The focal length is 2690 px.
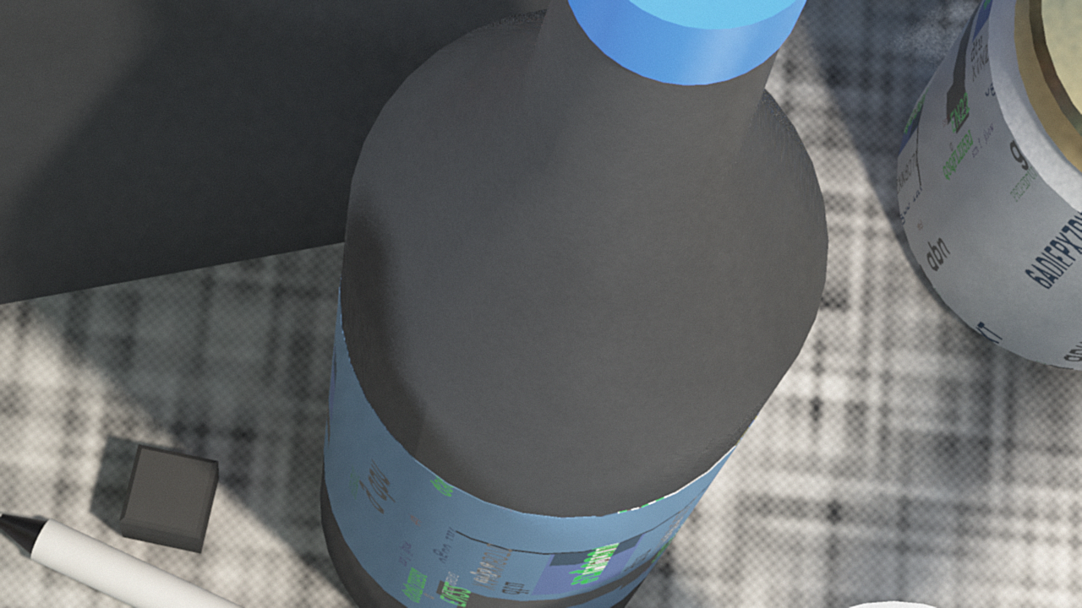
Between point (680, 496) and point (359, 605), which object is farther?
point (359, 605)

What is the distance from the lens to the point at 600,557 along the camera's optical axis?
481 millimetres

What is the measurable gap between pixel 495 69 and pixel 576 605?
0.555 feet

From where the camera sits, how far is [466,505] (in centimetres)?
45.1

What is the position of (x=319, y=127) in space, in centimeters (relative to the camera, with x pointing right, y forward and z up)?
(-4.4, 53.9, 3.5)

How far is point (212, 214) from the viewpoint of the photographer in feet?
1.882

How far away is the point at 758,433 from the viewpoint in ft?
1.997

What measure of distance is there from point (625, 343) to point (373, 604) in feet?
0.649

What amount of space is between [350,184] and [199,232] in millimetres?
36

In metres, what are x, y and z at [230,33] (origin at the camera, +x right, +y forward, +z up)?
(-0.056, 0.483, 0.049)

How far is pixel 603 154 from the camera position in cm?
35.0

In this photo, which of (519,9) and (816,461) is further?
(816,461)

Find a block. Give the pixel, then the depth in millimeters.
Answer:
(169, 498), 573 millimeters

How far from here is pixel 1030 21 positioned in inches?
20.81

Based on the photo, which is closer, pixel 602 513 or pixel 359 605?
pixel 602 513

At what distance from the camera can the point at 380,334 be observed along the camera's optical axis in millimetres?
411

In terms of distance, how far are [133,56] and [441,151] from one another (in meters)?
0.112

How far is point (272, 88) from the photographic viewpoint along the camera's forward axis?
0.513m
